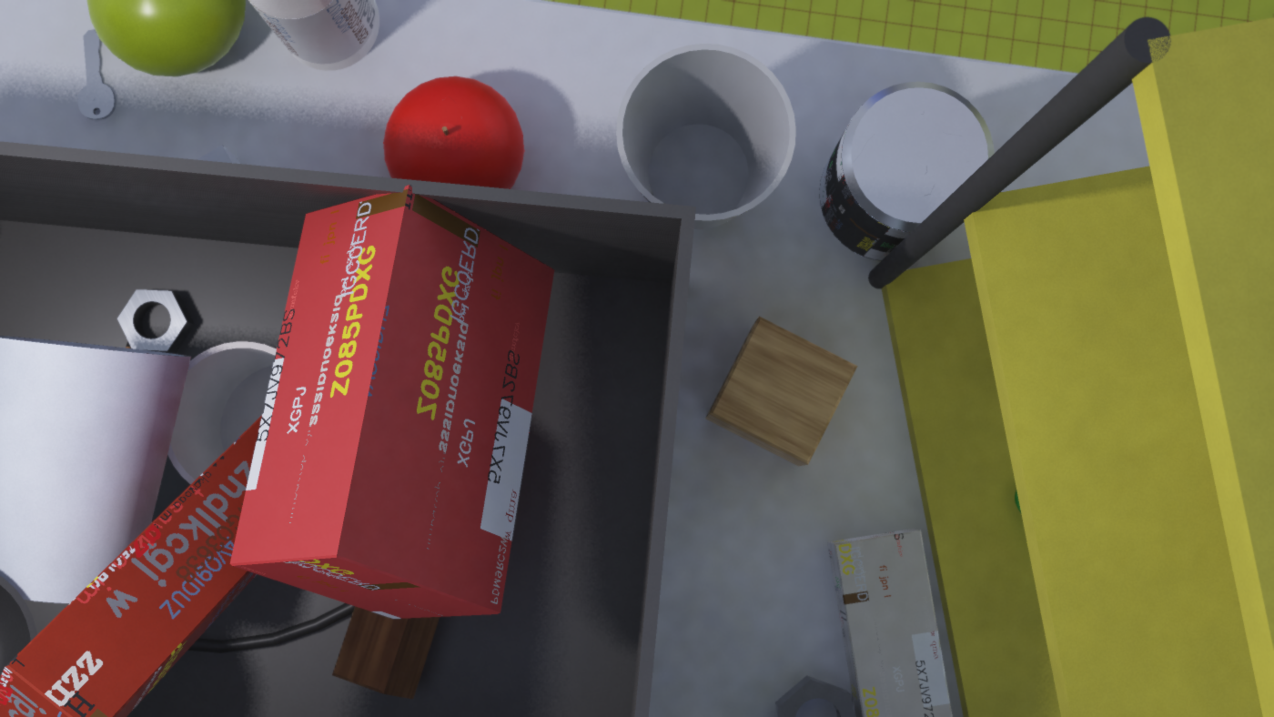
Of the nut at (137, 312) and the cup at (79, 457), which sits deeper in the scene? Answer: The nut
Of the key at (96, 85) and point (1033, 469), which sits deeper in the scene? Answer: The key at (96, 85)
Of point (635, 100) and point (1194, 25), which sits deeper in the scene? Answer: Point (1194, 25)
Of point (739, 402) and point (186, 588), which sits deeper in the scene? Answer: Point (739, 402)
